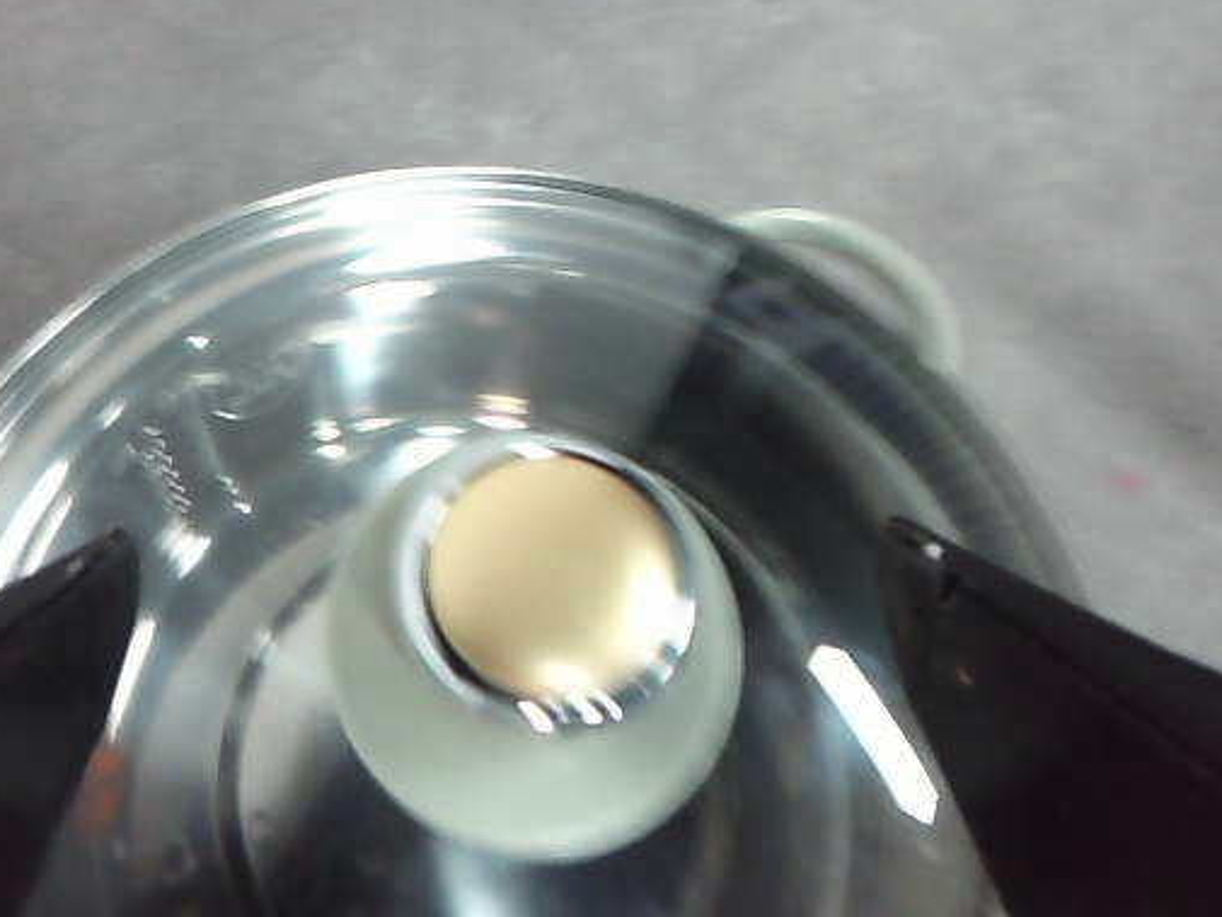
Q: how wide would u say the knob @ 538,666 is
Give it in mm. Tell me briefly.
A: A gripper closing on the knob @ 538,666 needs an opening of about 40mm.
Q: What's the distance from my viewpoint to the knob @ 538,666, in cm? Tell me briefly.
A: The knob @ 538,666 lies at roughly 16.4cm from the camera.
